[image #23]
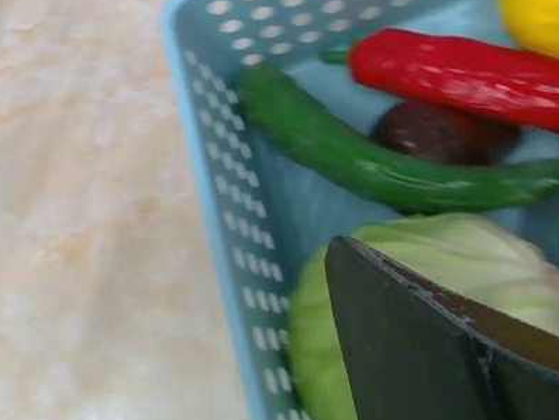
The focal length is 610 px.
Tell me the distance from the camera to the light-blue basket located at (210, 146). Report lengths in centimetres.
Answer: 24.1cm.
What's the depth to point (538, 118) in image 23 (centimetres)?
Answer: 25.0cm.
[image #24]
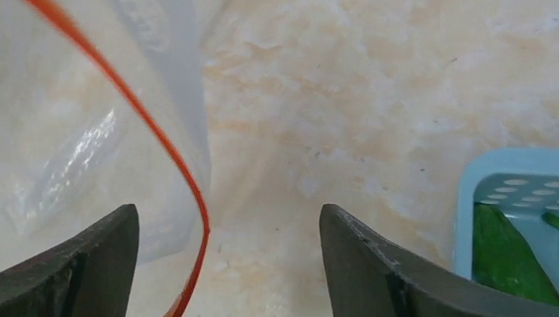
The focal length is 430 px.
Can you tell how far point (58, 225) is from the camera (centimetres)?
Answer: 31.1cm.
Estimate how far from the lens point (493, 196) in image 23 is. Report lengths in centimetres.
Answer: 22.4cm.
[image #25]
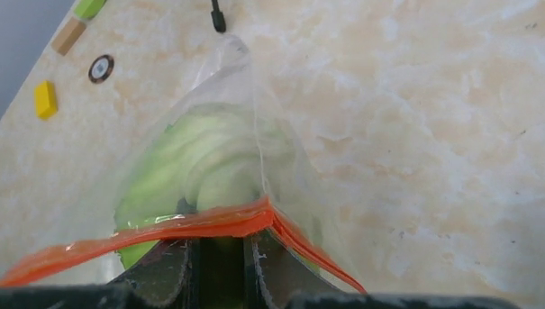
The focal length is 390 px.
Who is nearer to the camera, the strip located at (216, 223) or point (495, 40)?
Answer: The strip located at (216, 223).
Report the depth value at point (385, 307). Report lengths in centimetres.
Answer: 3.3cm.
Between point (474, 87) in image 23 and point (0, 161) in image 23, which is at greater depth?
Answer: Point (0, 161) in image 23.
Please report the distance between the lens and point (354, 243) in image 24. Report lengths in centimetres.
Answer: 11.6cm.
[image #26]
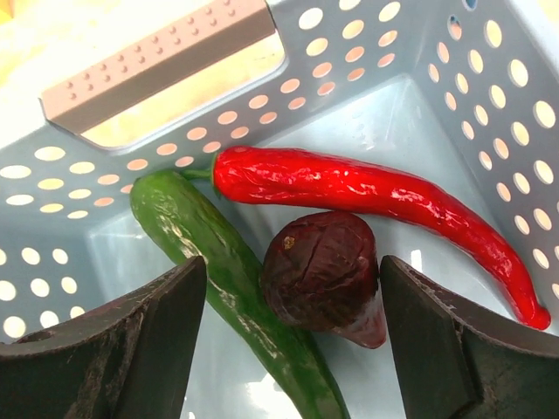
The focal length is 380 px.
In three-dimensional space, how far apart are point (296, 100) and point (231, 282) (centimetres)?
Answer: 8.6cm.
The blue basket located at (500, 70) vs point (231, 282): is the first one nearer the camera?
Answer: Yes.
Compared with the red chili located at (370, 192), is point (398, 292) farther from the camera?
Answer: No.
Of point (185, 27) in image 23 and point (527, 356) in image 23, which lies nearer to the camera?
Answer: Point (527, 356) in image 23.
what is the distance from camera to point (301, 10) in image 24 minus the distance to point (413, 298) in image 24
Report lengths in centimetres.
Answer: 22.5cm.
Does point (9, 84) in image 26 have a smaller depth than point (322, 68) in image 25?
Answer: Yes.
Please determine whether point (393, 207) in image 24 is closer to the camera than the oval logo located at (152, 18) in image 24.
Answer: Yes.
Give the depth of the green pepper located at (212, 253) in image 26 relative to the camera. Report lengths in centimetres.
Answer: 16.7cm.
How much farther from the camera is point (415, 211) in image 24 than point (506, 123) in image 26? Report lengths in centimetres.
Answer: 13.5cm.
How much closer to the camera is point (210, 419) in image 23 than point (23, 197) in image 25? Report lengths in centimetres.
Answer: 15.1cm.
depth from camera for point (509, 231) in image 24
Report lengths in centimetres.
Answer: 21.8cm.
